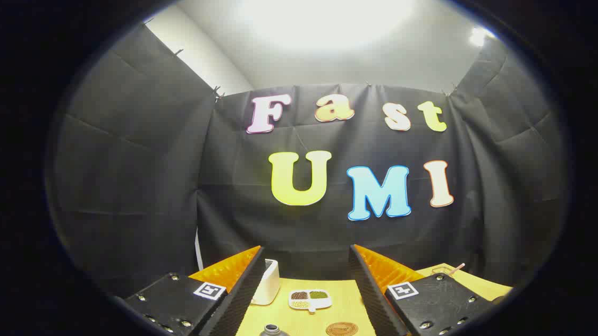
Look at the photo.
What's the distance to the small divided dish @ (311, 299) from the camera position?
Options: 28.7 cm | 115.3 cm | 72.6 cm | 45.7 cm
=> 45.7 cm
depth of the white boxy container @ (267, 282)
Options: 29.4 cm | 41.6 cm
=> 41.6 cm
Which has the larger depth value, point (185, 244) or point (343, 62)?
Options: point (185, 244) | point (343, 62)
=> point (343, 62)
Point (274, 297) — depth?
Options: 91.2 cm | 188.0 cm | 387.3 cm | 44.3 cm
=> 44.3 cm
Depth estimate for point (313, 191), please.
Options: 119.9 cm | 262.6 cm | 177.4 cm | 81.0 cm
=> 81.0 cm
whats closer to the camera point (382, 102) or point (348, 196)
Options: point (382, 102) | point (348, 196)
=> point (348, 196)
